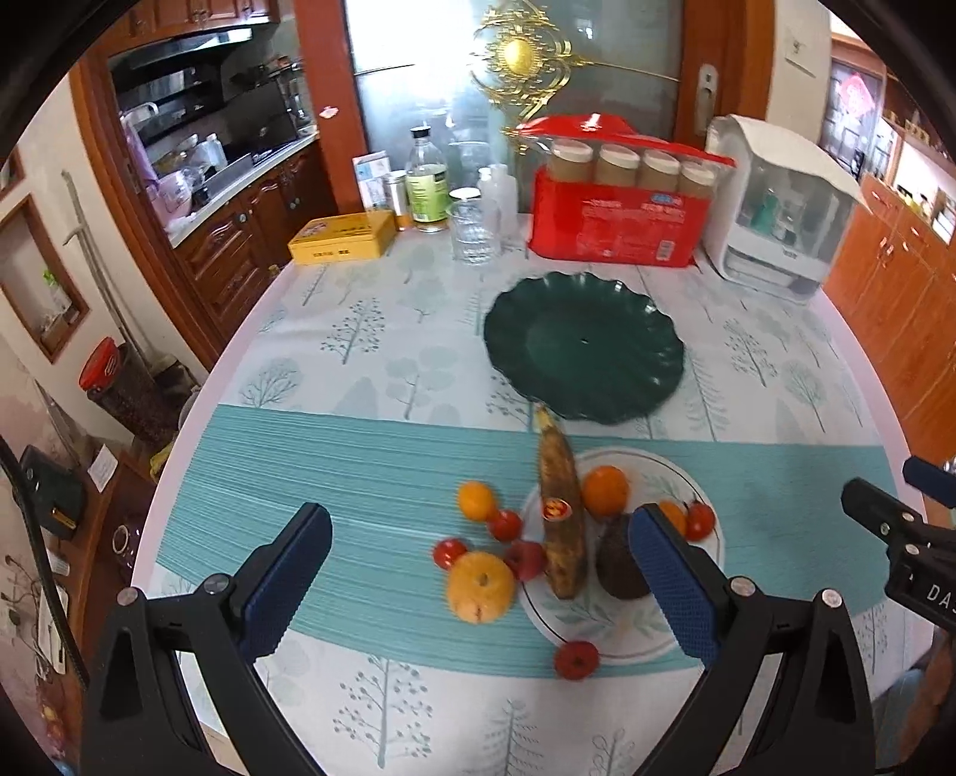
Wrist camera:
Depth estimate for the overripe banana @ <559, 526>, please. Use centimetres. approx. 27.4 cm
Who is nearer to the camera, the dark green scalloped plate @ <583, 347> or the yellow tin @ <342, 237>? the dark green scalloped plate
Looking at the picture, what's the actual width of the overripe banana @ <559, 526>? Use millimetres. approx. 34 mm
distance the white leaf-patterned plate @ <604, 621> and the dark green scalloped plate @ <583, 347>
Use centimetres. approx. 30.2 cm
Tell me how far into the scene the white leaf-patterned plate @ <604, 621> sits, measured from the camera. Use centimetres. approx. 25.2 cm
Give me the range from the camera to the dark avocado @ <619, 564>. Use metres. approx. 0.236 m
